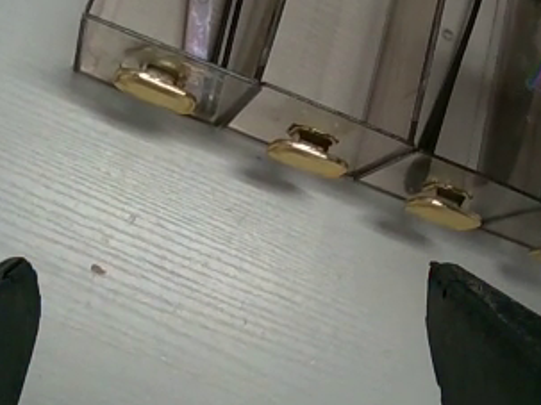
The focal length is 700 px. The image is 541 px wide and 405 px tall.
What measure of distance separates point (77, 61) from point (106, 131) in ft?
0.12

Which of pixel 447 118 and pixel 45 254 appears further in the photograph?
pixel 447 118

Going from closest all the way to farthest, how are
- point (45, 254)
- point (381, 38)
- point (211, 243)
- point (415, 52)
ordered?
point (45, 254)
point (211, 243)
point (415, 52)
point (381, 38)

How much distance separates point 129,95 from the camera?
0.35 m

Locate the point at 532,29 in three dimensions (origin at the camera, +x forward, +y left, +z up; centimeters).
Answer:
(43.0, -16.0, 10.6)

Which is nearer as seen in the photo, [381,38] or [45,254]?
[45,254]

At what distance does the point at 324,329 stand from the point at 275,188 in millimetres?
78

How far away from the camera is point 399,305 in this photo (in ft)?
1.25

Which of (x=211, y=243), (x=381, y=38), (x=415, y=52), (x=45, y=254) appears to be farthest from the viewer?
(x=381, y=38)

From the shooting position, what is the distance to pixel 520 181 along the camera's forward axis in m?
0.41

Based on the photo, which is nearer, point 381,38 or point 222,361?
point 222,361

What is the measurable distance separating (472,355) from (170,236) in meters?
0.24

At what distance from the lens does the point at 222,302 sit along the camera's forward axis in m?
0.35

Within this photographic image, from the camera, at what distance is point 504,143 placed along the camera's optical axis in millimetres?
418

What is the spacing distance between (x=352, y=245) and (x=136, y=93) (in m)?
0.14

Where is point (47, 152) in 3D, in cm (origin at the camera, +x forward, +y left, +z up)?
(33.4, 10.7, 2.4)

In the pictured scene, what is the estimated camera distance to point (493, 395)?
0.354ft

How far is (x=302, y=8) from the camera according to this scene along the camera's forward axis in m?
0.40

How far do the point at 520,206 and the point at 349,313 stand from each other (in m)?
0.10

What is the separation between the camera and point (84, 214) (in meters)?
0.34

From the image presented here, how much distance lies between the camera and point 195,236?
13.84 inches

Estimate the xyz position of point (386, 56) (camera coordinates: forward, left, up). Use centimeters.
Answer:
(40.9, -6.7, 8.5)

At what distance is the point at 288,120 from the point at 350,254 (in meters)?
0.09
